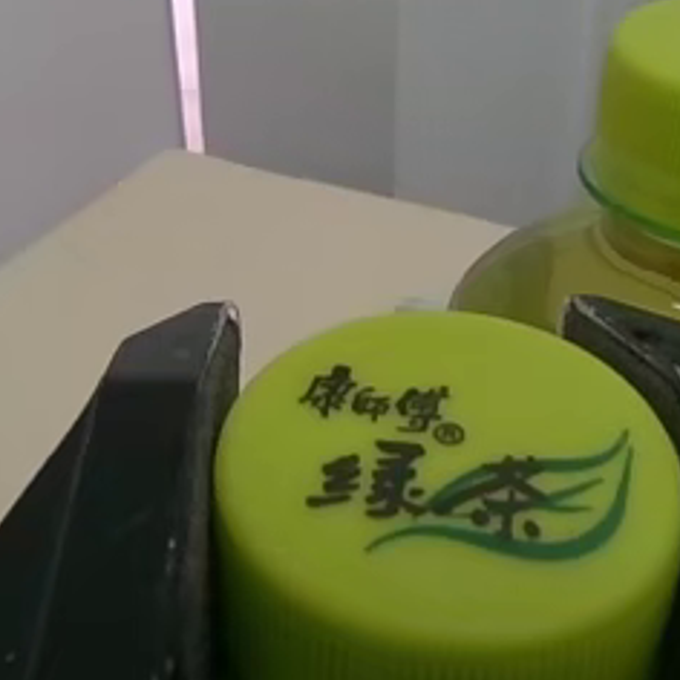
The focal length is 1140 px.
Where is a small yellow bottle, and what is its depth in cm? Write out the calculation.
Pixel: (453, 499)
Endpoints: (223, 615), (667, 615)
Size in the image = 667 - 223 = 444 px
Actual size ~ 2.6 cm
Depth = focal length * actual size / size in the image = 1140 * 2.6 / 444 = 6.7 cm
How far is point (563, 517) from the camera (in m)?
0.07
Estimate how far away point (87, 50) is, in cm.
79.5
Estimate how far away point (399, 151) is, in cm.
94.6
